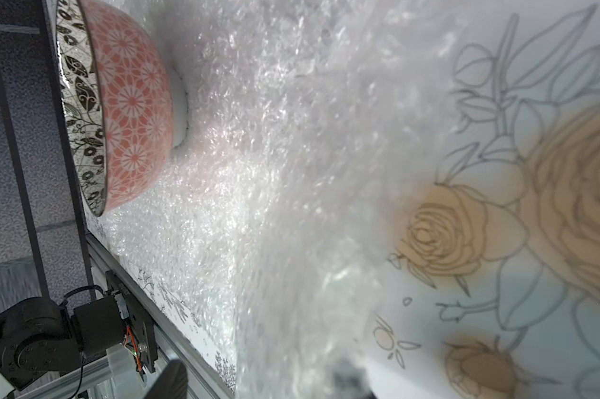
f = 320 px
sideways move needed to align with the bubble wrap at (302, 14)? Answer in a sentence.
Lining my fingers up with the bubble wrap takes a sideways move of 1.6 centimeters to the right.
What vertical jog, in the end effector's frame, puts the fingertips in line with the bubble wrap? Answer in a sentence.
The TCP, moving up or down in the tool frame to center on the bubble wrap, needs to go 9.0 centimeters up.
How far ahead of the fingertips, in the direction they point, is the bubble wrap? Answer in a sentence.
Ignoring sideways offset, the bubble wrap is ahead of the fingertips along the gripper's axis by 6.8 centimeters.
